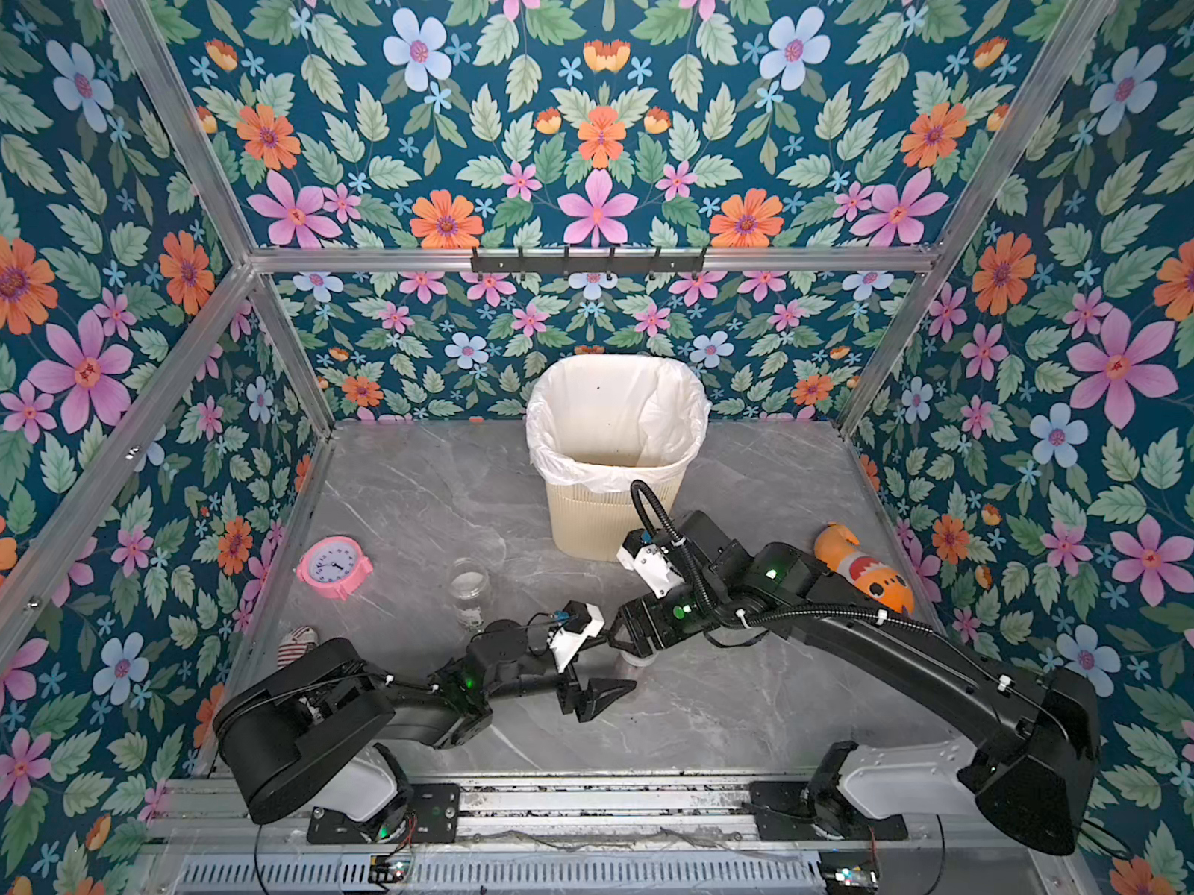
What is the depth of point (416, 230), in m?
0.922
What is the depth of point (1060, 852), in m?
0.423
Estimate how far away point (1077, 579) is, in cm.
73.0
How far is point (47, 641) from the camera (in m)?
0.609
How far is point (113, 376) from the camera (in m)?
0.699
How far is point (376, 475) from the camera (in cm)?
114.3
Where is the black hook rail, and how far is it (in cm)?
(519, 262), 93.4 cm
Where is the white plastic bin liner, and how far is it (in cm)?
(613, 423), 98.4 cm
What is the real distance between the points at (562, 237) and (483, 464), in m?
0.473
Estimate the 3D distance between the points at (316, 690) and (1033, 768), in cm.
56.8
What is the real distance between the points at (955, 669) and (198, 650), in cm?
98.6
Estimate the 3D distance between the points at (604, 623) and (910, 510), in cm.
73.7
